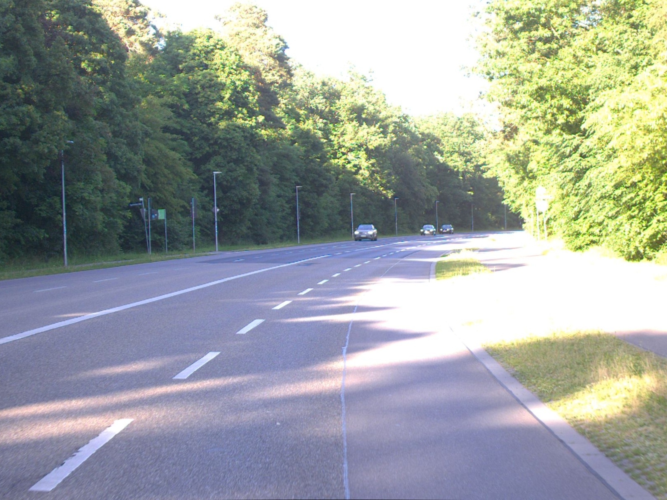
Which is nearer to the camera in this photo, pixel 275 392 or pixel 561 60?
pixel 275 392

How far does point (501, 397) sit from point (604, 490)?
15.4 feet

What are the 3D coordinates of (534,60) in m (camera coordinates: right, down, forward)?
(7.96, -7.47, 56.59)

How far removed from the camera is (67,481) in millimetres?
8426

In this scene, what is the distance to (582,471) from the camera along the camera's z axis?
908 centimetres

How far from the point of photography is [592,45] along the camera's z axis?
181 feet

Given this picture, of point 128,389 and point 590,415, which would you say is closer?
point 590,415

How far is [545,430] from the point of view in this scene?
10.9 meters

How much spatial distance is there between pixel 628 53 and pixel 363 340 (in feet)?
116

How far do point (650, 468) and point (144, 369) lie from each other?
7.15m

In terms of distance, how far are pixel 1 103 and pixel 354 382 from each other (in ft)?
106

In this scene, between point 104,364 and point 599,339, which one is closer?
point 104,364

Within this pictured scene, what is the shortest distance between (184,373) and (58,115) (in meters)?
41.4

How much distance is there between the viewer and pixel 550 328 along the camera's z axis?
20.0m

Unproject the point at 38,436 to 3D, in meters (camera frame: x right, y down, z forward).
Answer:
(-2.13, 1.33, 10.27)

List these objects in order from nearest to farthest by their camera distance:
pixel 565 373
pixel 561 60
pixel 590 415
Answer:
pixel 590 415
pixel 565 373
pixel 561 60

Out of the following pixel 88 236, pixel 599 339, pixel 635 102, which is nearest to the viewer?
pixel 599 339

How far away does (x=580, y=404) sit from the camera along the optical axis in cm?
1225

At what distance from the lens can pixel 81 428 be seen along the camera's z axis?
34.5 feet

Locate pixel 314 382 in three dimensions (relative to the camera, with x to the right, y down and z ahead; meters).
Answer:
(-0.18, 1.28, 13.83)

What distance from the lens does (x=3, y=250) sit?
189ft

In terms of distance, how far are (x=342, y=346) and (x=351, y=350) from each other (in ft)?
3.00

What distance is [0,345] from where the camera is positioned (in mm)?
17906
